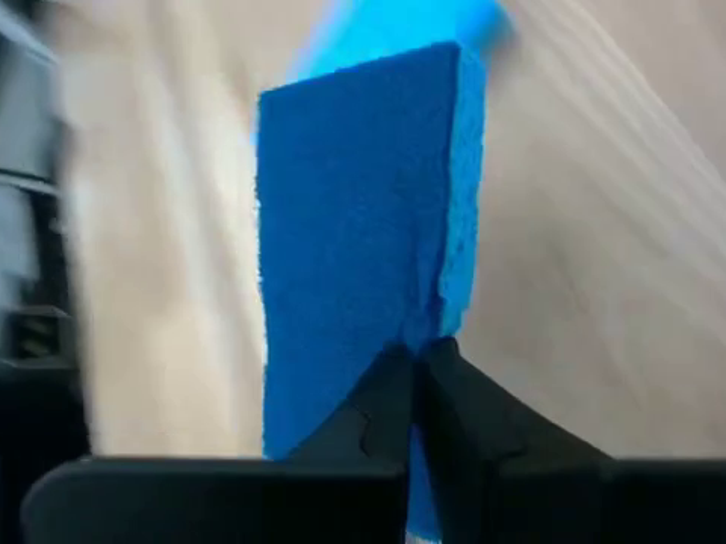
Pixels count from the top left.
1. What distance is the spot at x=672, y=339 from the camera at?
Along the camera's viewing axis, the spot at x=672, y=339 is 12.3 cm out.
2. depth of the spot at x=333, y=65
The camera is separated from the spot at x=333, y=65 by 19.3 cm.
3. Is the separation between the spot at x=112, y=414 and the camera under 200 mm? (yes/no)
no
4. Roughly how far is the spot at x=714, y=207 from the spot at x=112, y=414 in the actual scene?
A string stretched from the spot at x=714, y=207 to the spot at x=112, y=414 would measure 34.3 cm.
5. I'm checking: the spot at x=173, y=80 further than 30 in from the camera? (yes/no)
no
